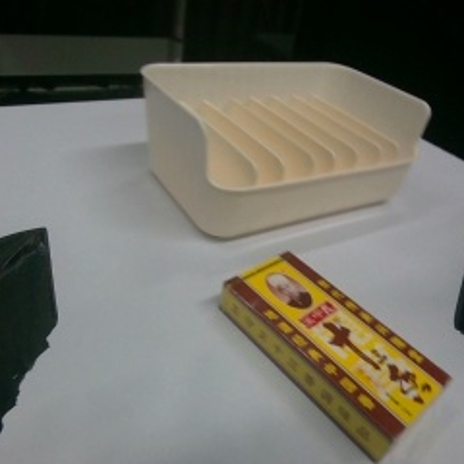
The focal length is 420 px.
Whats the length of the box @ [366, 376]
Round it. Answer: About 12 cm
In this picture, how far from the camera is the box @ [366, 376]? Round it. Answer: About 21 cm
